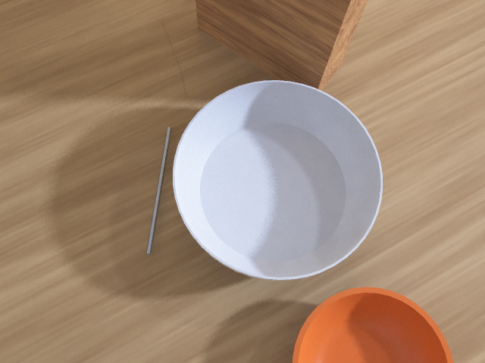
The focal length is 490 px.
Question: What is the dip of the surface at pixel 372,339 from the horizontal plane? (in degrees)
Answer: 0°

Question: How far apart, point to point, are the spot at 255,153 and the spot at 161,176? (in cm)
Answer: 5.9 cm

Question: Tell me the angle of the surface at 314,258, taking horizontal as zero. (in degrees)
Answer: 48°

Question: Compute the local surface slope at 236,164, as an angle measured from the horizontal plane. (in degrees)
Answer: 0°

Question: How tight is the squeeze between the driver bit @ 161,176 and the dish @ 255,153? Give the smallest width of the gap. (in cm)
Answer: 2.0 cm

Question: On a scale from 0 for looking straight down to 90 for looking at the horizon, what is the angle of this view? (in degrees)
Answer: 18°

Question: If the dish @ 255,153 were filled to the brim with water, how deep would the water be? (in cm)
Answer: 2.9 cm

